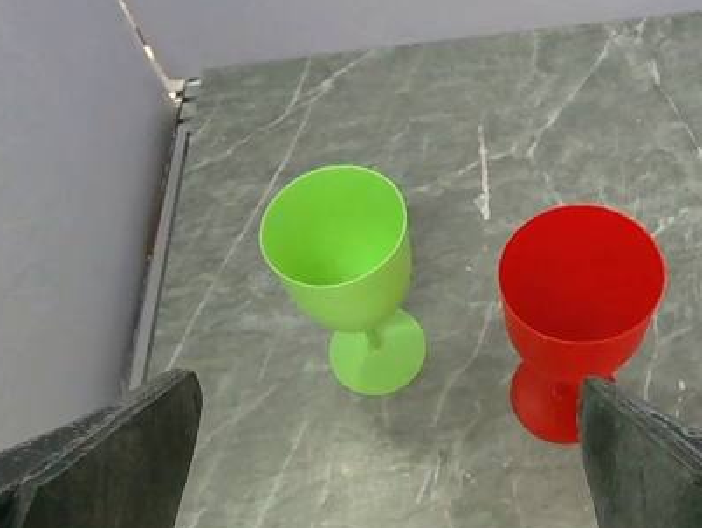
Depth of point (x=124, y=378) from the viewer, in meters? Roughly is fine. It's about 0.58 m away.
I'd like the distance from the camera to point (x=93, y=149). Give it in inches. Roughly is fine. I'd say 23 in.
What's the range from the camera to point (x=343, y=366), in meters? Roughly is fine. Estimated at 0.52 m.
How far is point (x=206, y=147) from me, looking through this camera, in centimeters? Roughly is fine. It's 67 cm away.
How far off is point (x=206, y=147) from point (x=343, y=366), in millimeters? I get 276 mm.
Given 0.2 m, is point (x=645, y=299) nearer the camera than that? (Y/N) N
